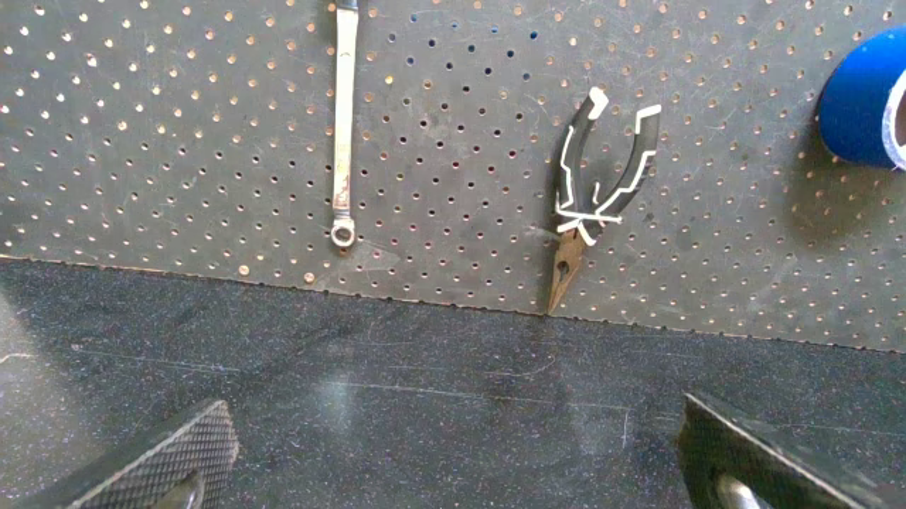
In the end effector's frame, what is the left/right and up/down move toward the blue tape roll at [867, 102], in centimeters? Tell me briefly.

It's 24 centimeters to the right and 3 centimeters up.

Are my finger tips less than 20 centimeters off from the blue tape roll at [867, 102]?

nope

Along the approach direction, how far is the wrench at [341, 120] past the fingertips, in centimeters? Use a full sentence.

The forward offset of the wrench at [341, 120] from the gripper's fingertips along the approach axis is 25 centimeters.

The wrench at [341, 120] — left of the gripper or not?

yep

